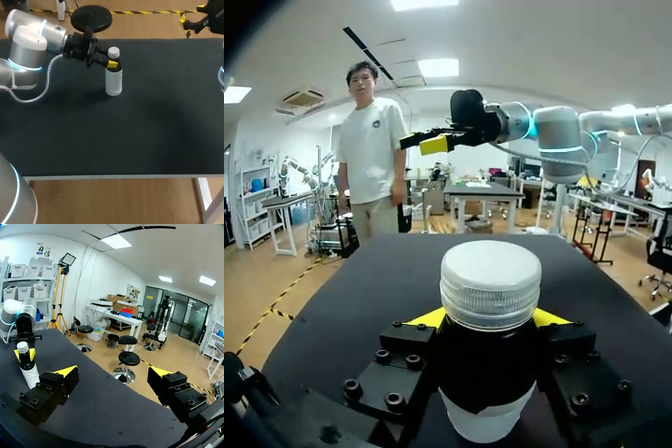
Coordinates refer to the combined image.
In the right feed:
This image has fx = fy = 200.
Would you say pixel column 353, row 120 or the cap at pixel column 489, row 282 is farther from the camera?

Between the cap at pixel column 489, row 282 and pixel column 353, row 120, the one that lies farther from the camera is pixel column 353, row 120.

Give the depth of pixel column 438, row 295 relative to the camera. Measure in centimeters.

Pixel column 438, row 295 has a depth from the camera of 35.8 cm.

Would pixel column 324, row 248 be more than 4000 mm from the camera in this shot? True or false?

False.

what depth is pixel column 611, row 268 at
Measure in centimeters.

Along the camera's viewing axis, pixel column 611, row 268 is 187.3 cm out.

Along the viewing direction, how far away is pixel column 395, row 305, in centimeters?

Pixel column 395, row 305 sits 32.7 cm from the camera.

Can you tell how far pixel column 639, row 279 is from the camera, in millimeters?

Pixel column 639, row 279 lies at roughly 1517 mm from the camera.

